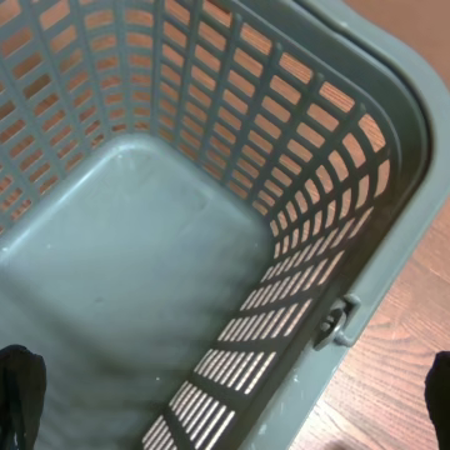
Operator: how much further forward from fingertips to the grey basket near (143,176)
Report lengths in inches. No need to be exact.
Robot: Roughly 15 inches.
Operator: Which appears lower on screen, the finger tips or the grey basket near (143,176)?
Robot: The finger tips.
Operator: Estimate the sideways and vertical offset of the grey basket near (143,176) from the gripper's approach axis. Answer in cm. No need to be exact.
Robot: 10 centimeters left, then 8 centimeters down.
